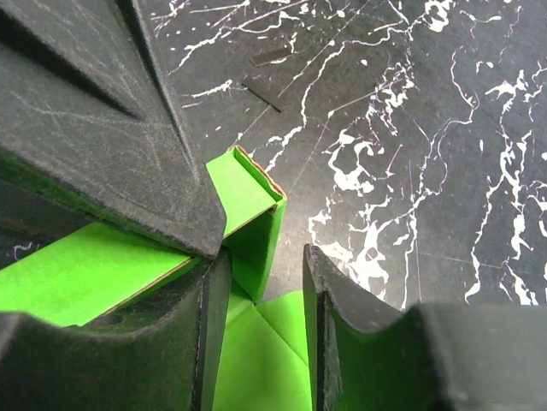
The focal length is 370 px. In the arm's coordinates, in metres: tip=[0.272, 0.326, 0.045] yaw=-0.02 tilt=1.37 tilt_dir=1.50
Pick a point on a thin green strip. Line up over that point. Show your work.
Thin green strip: pixel (103, 265)
Spot straight below the gripper: (264, 253)
Error right in the image ≈ -0.050 m
Error up in the image ≈ -0.024 m
Image right, in the arm's axes = (cos(yaw), sin(yaw)) = (cos(-0.02), sin(-0.02)) = (1.000, -0.020)
Image up, in the arm's axes = (-sin(yaw), cos(yaw)) = (0.020, 1.000)
Move = error right × image right + error up × image up = -0.050 × (1.000, -0.020) + (-0.024) × (0.020, 1.000) = (-0.050, -0.023) m
Goal = tip + move = (0.272, 0.326) + (-0.050, -0.023) = (0.222, 0.303) m
Length of the move = √((-0.050)² + (-0.023)²) = 0.055 m
Already lined up (within 0.02 m)? 0.055 ≥ 0.02, so no
